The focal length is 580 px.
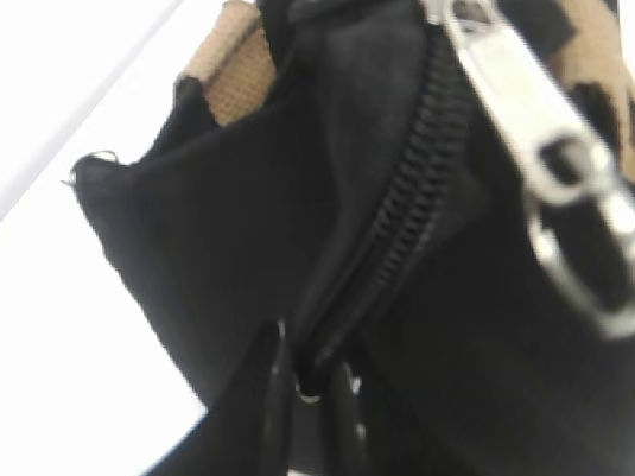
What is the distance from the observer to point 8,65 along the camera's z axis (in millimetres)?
344

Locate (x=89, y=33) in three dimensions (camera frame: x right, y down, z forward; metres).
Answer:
(-0.153, -0.137, 0.384)

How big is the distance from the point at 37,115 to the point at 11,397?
0.603ft

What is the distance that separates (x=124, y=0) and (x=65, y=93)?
7.7cm

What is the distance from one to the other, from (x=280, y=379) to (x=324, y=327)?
0.01 m

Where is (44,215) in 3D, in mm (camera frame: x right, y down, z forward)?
(-160, -13, 338)

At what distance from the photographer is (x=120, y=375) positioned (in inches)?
10.92

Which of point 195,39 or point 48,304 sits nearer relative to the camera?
point 48,304

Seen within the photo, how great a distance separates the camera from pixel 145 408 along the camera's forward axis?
26.7 cm

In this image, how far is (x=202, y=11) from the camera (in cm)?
40.5

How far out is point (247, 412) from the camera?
8.4 cm

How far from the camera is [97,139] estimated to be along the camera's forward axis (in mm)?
362

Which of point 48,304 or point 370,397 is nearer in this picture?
point 370,397

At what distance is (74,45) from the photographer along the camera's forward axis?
0.38m

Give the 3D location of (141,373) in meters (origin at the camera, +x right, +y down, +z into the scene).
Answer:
(-0.083, 0.064, 0.277)

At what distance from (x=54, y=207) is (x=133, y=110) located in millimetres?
79

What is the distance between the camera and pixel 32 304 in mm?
306

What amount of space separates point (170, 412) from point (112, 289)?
77 millimetres

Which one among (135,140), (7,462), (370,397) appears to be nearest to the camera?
(370,397)

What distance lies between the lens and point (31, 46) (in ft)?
1.16

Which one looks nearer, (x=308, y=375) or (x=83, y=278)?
(x=308, y=375)

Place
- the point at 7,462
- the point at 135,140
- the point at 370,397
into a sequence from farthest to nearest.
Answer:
the point at 135,140 → the point at 7,462 → the point at 370,397

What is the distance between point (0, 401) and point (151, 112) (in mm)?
186
